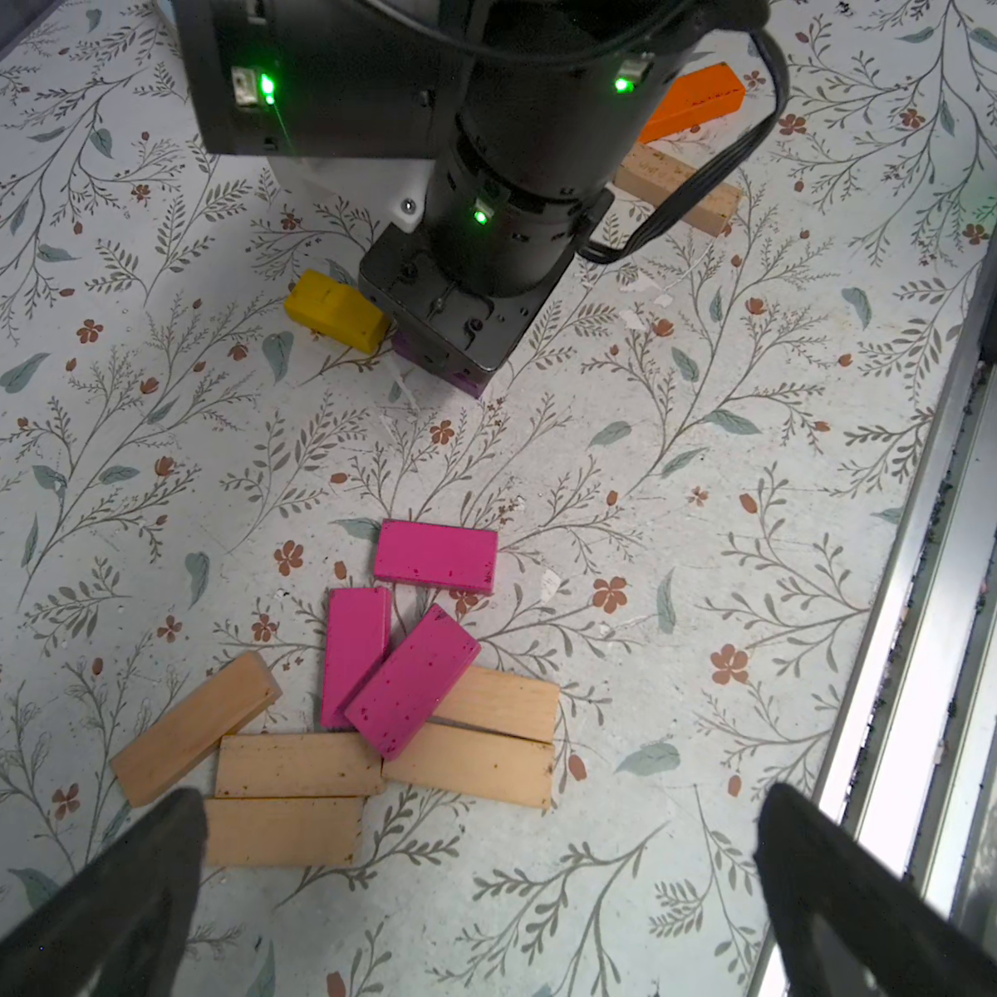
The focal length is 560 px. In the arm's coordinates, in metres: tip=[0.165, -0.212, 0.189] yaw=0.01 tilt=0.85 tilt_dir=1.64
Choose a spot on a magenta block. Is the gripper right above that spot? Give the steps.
Magenta block: pixel (407, 687)
Where the gripper would land: (501, 765)
Offset right in the picture ≈ -0.039 m
Offset up in the picture ≈ 0.030 m
Picture right, in the arm's axes = (cos(yaw), sin(yaw)) = (cos(0.01), sin(0.01)) = (1.000, 0.010)
Picture up, in the arm's axes = (-sin(yaw), cos(yaw)) = (-0.010, 1.000)
Move = offset right × picture right + offset up × picture up = -0.039 × (1.000, 0.010) + 0.030 × (-0.010, 1.000) = (-0.039, 0.030) m
Goal = tip + move = (0.165, -0.212) + (-0.039, 0.030) = (0.126, -0.182) m
Length of the move = √((-0.039)² + 0.030²) = 0.049 m
Lined up (within 0.02 m)? 0.049 ≥ 0.02, so no
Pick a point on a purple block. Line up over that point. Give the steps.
Purple block: pixel (357, 607)
Where the gripper would land: (501, 765)
Offset right in the picture ≈ -0.067 m
Offset up in the picture ≈ 0.066 m
Picture right, in the arm's axes = (cos(yaw), sin(yaw)) = (cos(0.01), sin(0.01)) = (1.000, 0.010)
Picture up, in the arm's axes = (-sin(yaw), cos(yaw)) = (-0.010, 1.000)
Move = offset right × picture right + offset up × picture up = -0.067 × (1.000, 0.010) + 0.066 × (-0.010, 1.000) = (-0.068, 0.065) m
Goal = tip + move = (0.165, -0.212) + (-0.068, 0.065) = (0.097, -0.147) m
Length of the move = √((-0.068)² + 0.065²) = 0.094 m
Already lined up (within 0.02 m)? 0.094 ≥ 0.02, so no
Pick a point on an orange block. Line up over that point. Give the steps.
Orange block: pixel (706, 95)
Where the gripper would land: (501, 765)
Offset right in the picture ≈ 0.144 m
Offset up in the picture ≈ 0.378 m
Picture right, in the arm's axes = (cos(yaw), sin(yaw)) = (cos(0.01), sin(0.01)) = (1.000, 0.010)
Picture up, in the arm's axes = (-sin(yaw), cos(yaw)) = (-0.010, 1.000)
Move = offset right × picture right + offset up × picture up = 0.144 × (1.000, 0.010) + 0.378 × (-0.010, 1.000) = (0.140, 0.379) m
Goal = tip + move = (0.165, -0.212) + (0.140, 0.379) = (0.305, 0.167) m
Length of the move = √(0.140² + 0.379²) = 0.404 m
Already lined up (within 0.02 m)? 0.404 ≥ 0.02, so no
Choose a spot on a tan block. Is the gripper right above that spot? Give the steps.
Tan block: pixel (241, 690)
Where the gripper would land: (501, 765)
Offset right in the picture ≈ -0.121 m
Offset up in the picture ≈ 0.030 m
Picture right, in the arm's axes = (cos(yaw), sin(yaw)) = (cos(0.01), sin(0.01)) = (1.000, 0.010)
Picture up, in the arm's axes = (-sin(yaw), cos(yaw)) = (-0.010, 1.000)
Move = offset right × picture right + offset up × picture up = -0.121 × (1.000, 0.010) + 0.030 × (-0.010, 1.000) = (-0.121, 0.029) m
Goal = tip + move = (0.165, -0.212) + (-0.121, 0.029) = (0.044, -0.183) m
Length of the move = √((-0.121)² + 0.029²) = 0.124 m
Lined up (within 0.02 m)? 0.124 ≥ 0.02, so no
